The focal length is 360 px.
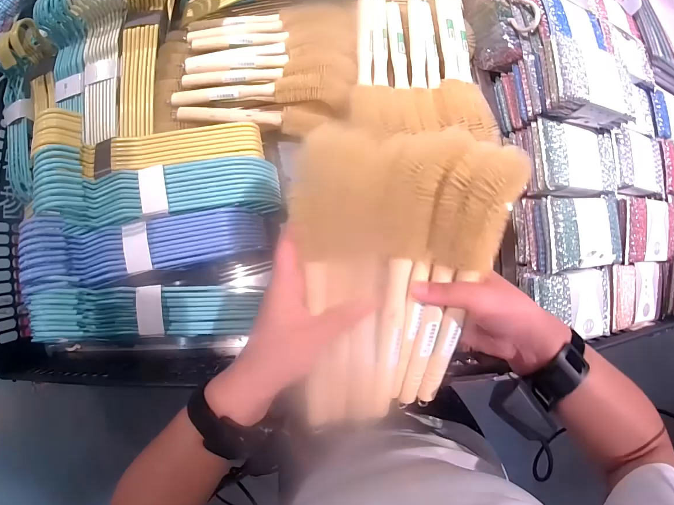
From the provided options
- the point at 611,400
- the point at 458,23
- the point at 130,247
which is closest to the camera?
the point at 611,400

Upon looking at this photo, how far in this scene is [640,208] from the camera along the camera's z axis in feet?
1.126

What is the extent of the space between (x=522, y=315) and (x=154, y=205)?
1.298 feet

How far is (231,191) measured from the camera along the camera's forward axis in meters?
0.412

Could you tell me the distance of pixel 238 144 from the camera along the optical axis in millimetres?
437

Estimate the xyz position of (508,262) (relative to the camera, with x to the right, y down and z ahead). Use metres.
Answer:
(0.240, 0.010, 0.460)

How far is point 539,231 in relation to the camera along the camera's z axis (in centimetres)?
40.4

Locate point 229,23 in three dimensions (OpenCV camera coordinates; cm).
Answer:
(-16.0, -34.8, 43.7)

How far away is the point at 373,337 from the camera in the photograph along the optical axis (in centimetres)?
28.3

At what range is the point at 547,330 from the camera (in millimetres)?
259

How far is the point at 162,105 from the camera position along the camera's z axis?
0.428 meters

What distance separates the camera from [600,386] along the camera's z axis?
0.744 feet

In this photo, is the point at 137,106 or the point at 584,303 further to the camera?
the point at 137,106

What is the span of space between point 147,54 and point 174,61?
4.6cm

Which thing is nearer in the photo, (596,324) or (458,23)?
(596,324)

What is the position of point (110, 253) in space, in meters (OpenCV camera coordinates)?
(-0.263, -0.005, 0.354)

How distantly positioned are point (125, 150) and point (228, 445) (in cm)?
36.8

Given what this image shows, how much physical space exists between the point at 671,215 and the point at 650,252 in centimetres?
8.2

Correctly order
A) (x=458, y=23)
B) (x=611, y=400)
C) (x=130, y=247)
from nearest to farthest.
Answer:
(x=611, y=400) → (x=130, y=247) → (x=458, y=23)

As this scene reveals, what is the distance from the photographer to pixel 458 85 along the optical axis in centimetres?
40.9

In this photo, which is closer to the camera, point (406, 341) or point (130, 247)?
point (406, 341)

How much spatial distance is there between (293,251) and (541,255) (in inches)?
12.72

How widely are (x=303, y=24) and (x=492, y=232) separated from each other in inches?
15.59
